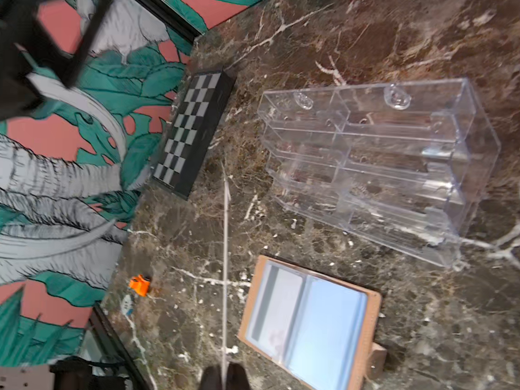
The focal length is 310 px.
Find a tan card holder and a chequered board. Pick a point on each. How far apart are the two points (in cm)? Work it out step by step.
Tan card holder: pixel (366, 337), depth ≈ 28.3 cm
Chequered board: pixel (192, 132), depth ≈ 60.3 cm
Difference in the image plane ≈ 30.7 cm
Depth difference = 60.3 - 28.3 = 32.0 cm
Distance = sqrt(difference in the image plane^2 + depth difference^2) = sqrt(30.7^2 + 32.0^2) = 44.3 cm
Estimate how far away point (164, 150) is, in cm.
67.6
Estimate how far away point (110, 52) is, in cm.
76.3
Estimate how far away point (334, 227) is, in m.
0.348
